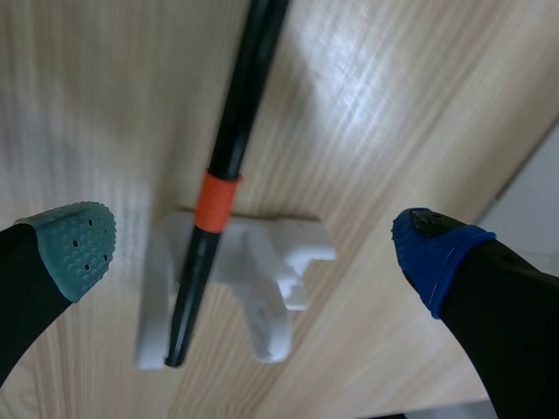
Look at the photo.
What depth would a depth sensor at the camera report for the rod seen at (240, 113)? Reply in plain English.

The image puts the rod seen at (240, 113) at a depth of 10.1 centimeters.

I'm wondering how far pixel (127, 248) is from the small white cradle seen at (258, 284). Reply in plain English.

The segment joining the small white cradle seen at (258, 284) and pixel (127, 248) has a length of 6.8 centimeters.

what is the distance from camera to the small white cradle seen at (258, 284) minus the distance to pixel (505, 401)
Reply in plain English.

The small white cradle seen at (258, 284) sits deeper in the scene than pixel (505, 401), by 7.7 centimeters.

